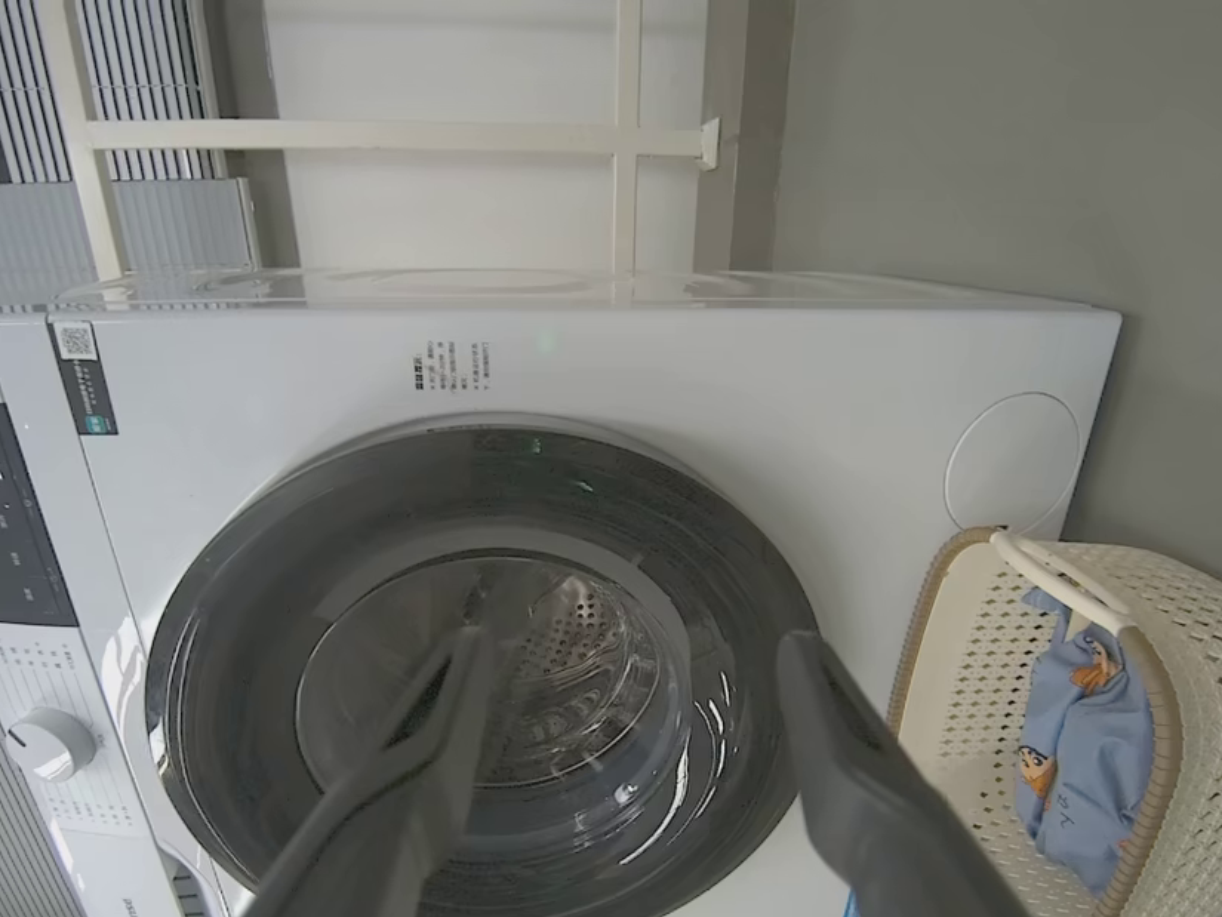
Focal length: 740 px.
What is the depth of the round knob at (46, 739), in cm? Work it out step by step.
True size ~ 5.2 cm
Endpoints: (25, 715), (74, 770)
Apparent size = sqrt((74 - 25)**2 + (770 - 715)**2) = 74 px
Depth = focal length * true size / apparent size = 740 * 5.2 / 74 = 52.0 cm
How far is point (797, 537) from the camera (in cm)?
52.4
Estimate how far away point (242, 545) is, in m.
0.433
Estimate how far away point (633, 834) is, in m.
0.595
